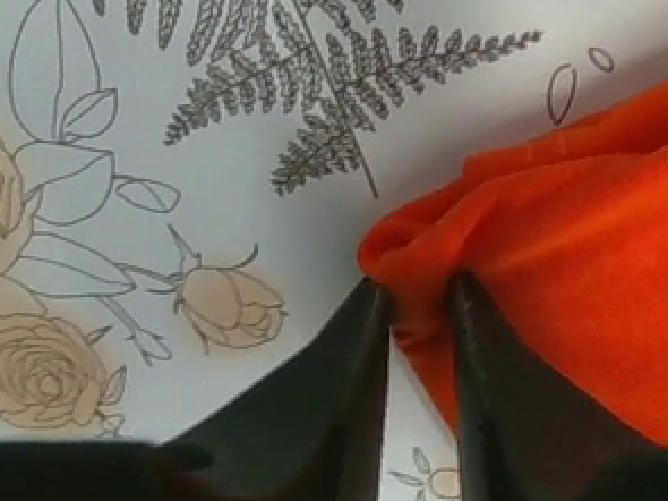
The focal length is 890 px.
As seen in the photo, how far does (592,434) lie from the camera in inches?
3.20

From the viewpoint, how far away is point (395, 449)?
6.93 inches

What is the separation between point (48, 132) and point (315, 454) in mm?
89

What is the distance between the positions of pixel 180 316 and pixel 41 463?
12.7 cm

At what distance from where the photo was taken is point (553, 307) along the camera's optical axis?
0.459ft

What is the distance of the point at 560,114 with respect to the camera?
0.138 meters

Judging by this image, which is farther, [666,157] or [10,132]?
[10,132]

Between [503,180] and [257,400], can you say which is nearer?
[257,400]

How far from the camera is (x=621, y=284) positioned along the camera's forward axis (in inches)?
5.37

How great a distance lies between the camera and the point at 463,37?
5.23 inches

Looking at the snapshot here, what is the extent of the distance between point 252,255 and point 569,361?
56 mm

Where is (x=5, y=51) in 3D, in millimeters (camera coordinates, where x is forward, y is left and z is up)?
(139, 50, 31)

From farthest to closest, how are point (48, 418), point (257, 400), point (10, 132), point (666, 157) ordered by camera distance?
point (48, 418) > point (10, 132) > point (666, 157) > point (257, 400)

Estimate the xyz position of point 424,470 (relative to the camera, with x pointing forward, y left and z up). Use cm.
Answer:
(17.8, -1.8, -4.3)

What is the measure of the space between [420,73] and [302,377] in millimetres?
58

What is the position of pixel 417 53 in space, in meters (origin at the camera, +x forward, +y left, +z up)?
(0.135, -0.013, 0.030)

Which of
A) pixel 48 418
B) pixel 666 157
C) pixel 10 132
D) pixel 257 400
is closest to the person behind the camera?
pixel 257 400

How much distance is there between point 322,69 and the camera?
13.7 cm

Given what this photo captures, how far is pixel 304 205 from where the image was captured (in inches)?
5.89

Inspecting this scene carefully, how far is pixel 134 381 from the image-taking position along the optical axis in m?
0.171

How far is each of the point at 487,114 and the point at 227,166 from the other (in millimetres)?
43
